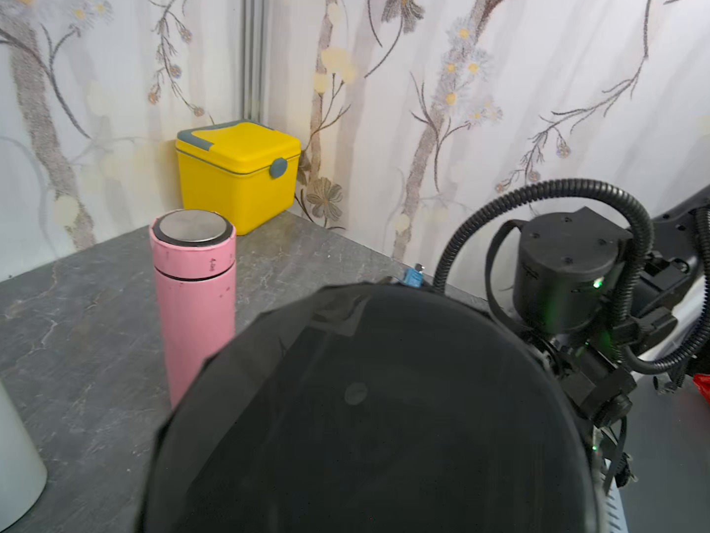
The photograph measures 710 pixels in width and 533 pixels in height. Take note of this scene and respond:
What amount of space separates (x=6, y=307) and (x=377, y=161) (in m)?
0.636

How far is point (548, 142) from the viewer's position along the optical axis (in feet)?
1.950

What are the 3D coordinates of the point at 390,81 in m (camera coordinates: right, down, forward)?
(0.076, -0.352, 0.666)

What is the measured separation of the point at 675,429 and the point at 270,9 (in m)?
1.054

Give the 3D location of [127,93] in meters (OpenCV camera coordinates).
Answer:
(-0.375, -0.269, 0.578)

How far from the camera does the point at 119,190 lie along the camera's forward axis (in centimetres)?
62.0

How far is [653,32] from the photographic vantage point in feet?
1.561

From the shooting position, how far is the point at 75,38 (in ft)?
1.614

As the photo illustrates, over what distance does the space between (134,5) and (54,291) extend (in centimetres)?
42.0

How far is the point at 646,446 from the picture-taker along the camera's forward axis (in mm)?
473

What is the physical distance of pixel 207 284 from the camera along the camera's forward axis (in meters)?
0.277

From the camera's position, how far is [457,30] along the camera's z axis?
0.583 m

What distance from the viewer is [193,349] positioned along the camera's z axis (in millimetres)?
299

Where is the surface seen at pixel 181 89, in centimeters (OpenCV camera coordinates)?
(-32.9, -31.8, 65.9)

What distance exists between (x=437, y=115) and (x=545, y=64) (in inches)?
7.82

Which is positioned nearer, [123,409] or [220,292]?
[220,292]

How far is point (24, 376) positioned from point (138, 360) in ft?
0.331

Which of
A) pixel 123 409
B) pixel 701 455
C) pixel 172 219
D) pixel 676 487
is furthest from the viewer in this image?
pixel 701 455

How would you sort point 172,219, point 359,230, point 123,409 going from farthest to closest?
1. point 359,230
2. point 123,409
3. point 172,219

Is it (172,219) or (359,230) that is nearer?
(172,219)

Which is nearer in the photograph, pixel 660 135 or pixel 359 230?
pixel 660 135

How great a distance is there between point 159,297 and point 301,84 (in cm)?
61.5

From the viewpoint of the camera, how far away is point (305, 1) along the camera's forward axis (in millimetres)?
671
